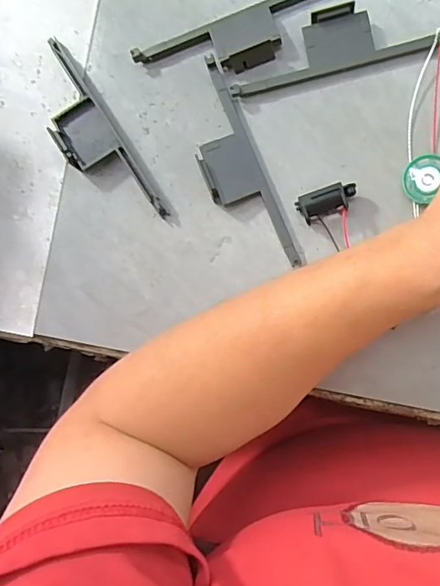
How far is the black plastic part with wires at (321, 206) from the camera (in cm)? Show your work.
Endpoints: (296, 210), (356, 184)
Real span ~ 3.8 cm
Span in the image = sqrt((356 - 296)**2 + (210 - 184)**2) = 65 px
Focal length ~ 490 px
Depth = focal length * real span / span in the image = 490 * 3.8 / 65 = 28.6 cm
